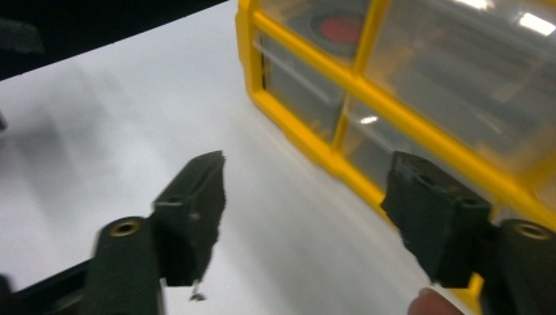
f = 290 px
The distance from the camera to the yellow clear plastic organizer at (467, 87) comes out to 6.0 inches.
